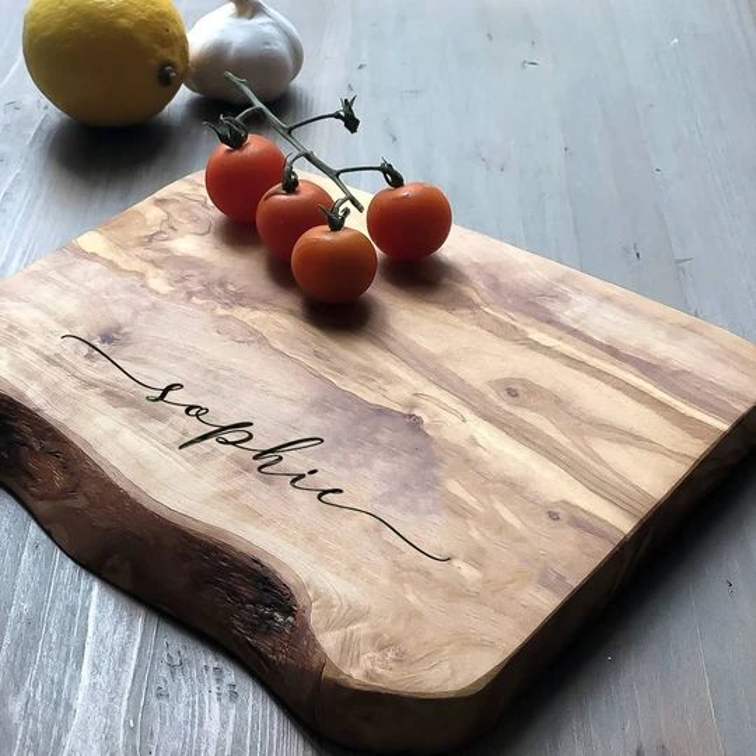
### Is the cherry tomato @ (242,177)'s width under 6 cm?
Yes

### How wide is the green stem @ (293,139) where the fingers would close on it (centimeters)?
That'd be about 0.3 cm.

